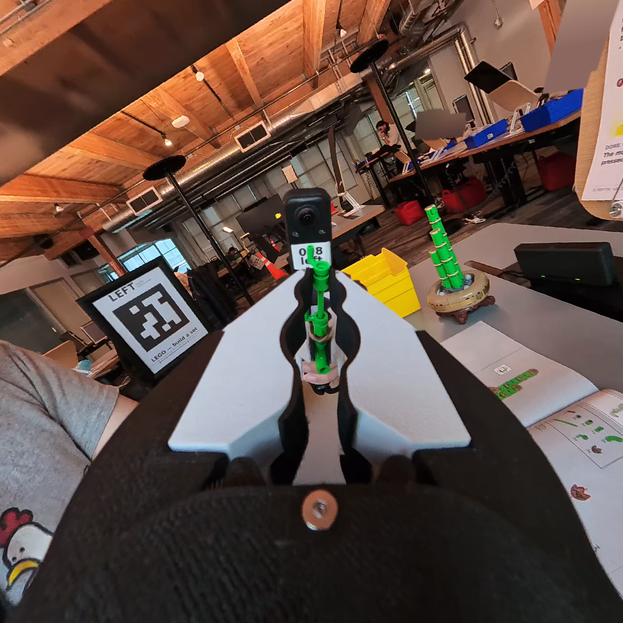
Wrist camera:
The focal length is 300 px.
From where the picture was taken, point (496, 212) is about 3.00 m away.
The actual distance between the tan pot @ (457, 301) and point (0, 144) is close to 3.93 m.
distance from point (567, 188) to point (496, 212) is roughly 0.59 m
